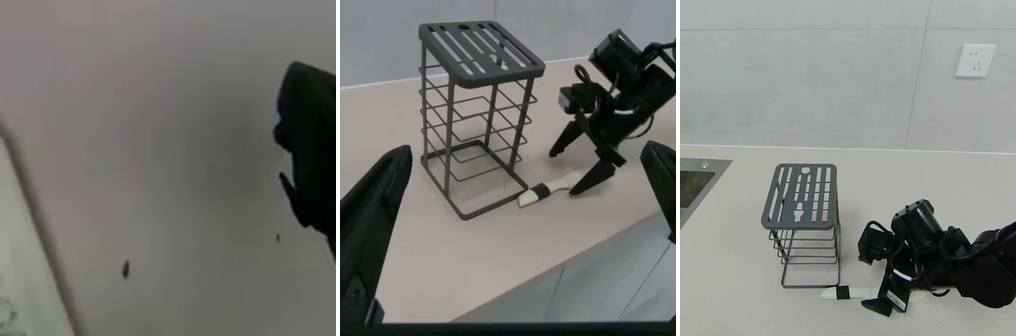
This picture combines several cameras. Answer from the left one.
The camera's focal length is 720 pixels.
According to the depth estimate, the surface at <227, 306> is 142 millimetres from the camera.
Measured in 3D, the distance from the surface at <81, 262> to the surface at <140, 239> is 12 millimetres.
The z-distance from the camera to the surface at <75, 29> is 128 millimetres.
